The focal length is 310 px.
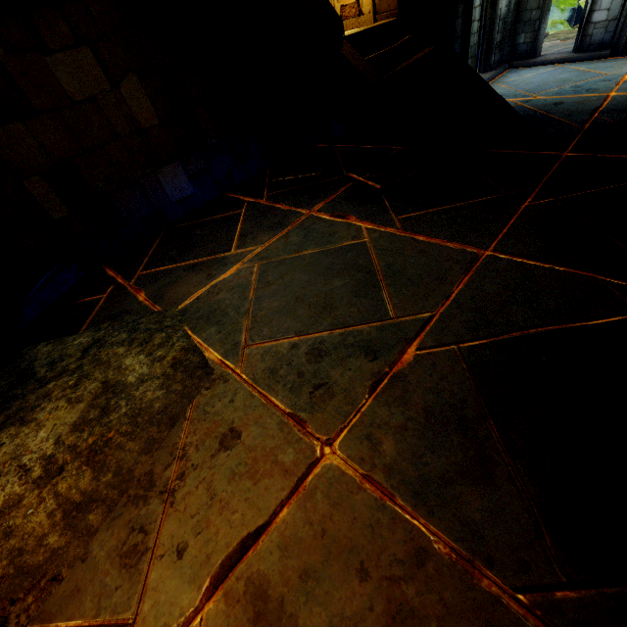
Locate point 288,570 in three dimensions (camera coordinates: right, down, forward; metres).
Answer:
(-0.15, 1.53, 1.86)

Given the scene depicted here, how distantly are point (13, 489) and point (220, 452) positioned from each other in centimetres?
166

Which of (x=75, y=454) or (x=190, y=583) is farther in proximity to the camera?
(x=75, y=454)

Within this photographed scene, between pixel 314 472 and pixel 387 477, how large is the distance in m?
0.50

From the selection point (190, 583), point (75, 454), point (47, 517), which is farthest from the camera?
point (75, 454)

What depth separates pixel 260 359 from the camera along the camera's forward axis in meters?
3.10

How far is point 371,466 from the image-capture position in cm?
217

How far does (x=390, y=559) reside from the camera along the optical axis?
179 cm

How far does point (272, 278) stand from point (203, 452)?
7.22 feet

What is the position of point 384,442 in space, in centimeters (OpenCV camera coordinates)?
(51, 93, 226)

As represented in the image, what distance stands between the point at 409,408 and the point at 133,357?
2.86 metres

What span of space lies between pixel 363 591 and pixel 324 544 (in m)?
0.31

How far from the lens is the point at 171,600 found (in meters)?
1.89

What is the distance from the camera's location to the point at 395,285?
3422 millimetres

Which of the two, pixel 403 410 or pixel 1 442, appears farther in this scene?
pixel 1 442

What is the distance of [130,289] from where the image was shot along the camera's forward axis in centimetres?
466

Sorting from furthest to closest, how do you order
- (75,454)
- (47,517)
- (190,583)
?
1. (75,454)
2. (47,517)
3. (190,583)

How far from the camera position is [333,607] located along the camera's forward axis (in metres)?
1.70

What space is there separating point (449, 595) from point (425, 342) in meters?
1.71

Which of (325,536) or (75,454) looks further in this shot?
(75,454)

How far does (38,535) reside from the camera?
88.6 inches

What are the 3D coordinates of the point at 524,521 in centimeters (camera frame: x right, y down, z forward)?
(120, 118, 178)

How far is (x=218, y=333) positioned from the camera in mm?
3510
